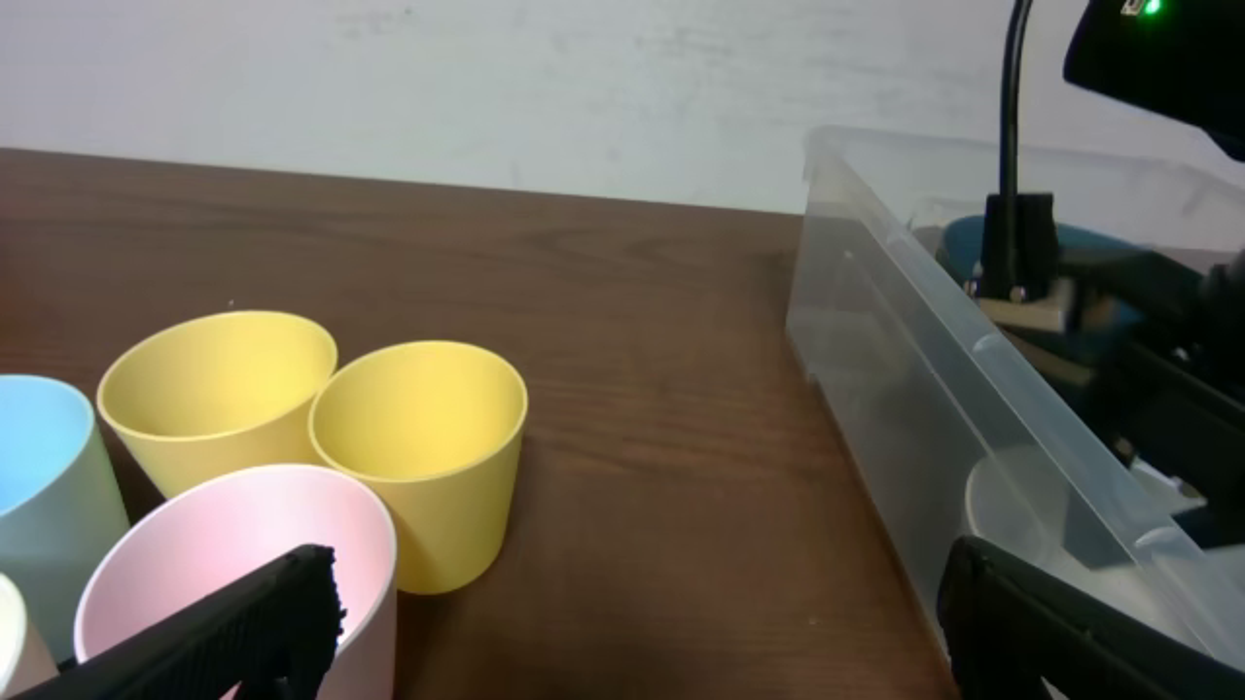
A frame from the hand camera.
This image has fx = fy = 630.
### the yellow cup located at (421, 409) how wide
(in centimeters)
6.3 centimeters.

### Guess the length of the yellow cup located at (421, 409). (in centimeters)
9.5 centimeters.

